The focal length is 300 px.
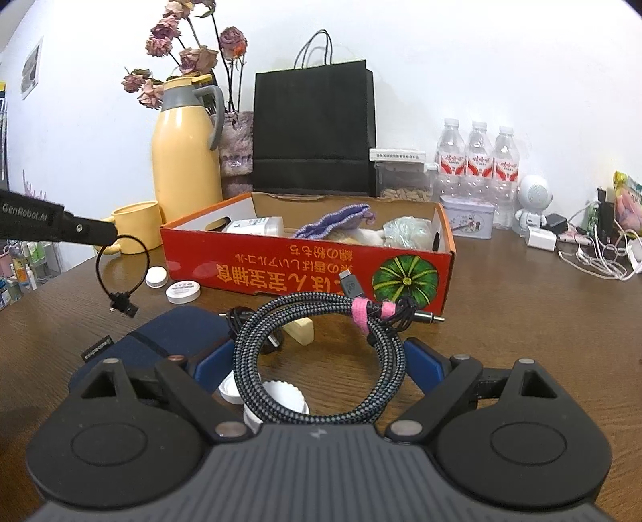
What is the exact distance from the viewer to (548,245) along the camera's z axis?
43.4 cm

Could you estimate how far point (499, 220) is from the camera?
55.9 cm

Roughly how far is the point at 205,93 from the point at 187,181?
0.559 ft

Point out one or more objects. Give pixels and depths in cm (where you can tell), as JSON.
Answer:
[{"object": "beige block", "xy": [301, 333], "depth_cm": 23.3}, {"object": "navy pouch", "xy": [161, 341], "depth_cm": 18.7}, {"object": "red cardboard box", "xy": [281, 277], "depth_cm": 29.1}, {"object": "coiled braided cable", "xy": [385, 361]}]

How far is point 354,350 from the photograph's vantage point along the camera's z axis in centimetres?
23.2

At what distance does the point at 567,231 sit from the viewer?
0.498 m

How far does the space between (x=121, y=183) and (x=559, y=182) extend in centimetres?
133.6

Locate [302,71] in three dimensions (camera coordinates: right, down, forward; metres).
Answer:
(-0.036, -0.395, 0.505)

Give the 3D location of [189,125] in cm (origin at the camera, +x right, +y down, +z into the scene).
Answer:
(-23.7, -25.9, 46.2)

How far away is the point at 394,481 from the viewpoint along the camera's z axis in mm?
40

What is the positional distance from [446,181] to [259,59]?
53.5 centimetres

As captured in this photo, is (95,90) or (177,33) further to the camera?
(95,90)

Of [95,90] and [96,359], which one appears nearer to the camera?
[96,359]

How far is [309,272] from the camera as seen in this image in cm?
27.8

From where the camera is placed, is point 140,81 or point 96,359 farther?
point 140,81

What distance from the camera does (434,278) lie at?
0.242 m

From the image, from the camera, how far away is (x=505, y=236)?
20.01 inches

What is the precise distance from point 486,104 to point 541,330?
510mm
